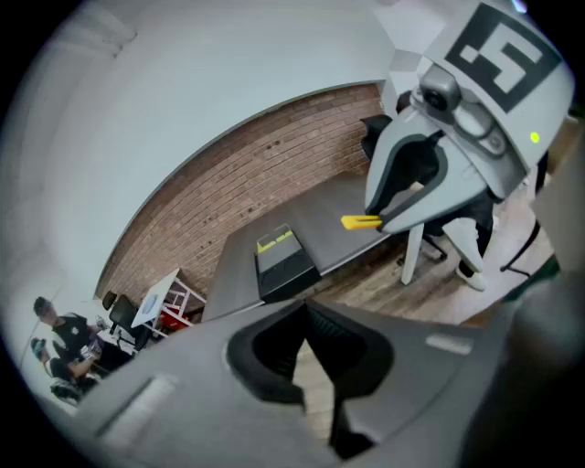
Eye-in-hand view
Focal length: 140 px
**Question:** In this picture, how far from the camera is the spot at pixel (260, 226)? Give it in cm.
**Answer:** 96.6cm

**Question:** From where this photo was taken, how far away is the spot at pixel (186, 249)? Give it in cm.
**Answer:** 110.8cm

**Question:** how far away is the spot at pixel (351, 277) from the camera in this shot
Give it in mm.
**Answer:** 1152mm

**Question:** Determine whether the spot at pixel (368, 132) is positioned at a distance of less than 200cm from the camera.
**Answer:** Yes

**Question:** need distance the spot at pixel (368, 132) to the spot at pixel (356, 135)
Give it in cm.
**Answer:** 24.3cm

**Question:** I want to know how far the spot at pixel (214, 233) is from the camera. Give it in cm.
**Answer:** 110.5cm

